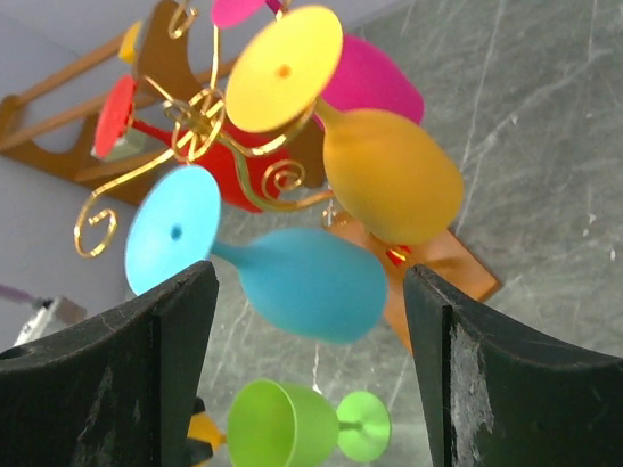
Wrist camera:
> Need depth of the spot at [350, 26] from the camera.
Estimated at 744 mm.
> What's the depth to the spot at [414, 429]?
About 474 mm.
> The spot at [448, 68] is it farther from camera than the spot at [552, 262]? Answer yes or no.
yes
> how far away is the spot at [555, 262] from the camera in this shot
I'd estimate 434 mm.
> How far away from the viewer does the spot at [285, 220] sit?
Roughly 693 mm from the viewpoint.
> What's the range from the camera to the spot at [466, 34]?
Roughly 586 mm from the viewpoint.
